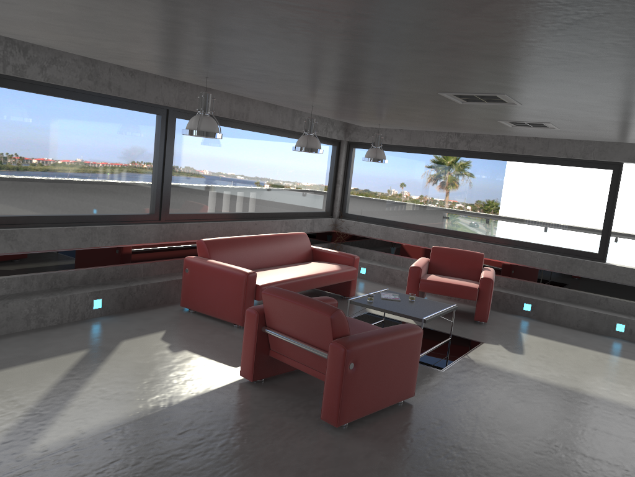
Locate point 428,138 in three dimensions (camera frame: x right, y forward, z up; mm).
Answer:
(1932, 9545, 1728)

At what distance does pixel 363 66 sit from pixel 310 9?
1.31 m

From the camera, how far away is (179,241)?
740 centimetres

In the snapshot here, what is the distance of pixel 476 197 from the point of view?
9327 mm

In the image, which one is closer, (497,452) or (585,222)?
(497,452)

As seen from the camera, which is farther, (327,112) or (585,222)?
(585,222)

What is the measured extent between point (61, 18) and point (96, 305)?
3.53m

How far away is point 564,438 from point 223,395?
2.75 m

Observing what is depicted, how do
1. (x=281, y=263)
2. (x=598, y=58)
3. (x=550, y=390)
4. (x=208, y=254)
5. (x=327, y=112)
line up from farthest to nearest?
1. (x=281, y=263)
2. (x=327, y=112)
3. (x=208, y=254)
4. (x=550, y=390)
5. (x=598, y=58)

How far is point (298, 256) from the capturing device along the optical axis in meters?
8.22

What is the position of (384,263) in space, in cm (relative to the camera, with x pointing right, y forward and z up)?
(124, 1013, -45)

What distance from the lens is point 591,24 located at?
7.71ft

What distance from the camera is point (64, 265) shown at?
605 centimetres

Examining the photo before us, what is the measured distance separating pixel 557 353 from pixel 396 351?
10.6ft

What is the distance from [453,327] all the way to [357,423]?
346 centimetres

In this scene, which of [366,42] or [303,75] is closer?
[366,42]

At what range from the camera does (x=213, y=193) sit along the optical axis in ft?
26.2

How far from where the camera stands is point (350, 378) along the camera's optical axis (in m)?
4.04

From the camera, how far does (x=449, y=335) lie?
6936 mm

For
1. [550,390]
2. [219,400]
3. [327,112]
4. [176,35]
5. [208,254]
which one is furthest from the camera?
[327,112]

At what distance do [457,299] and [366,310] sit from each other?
205 centimetres

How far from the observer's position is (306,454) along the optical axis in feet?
12.1

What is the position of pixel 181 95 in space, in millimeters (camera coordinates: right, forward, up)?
(-1737, 7019, 1824)
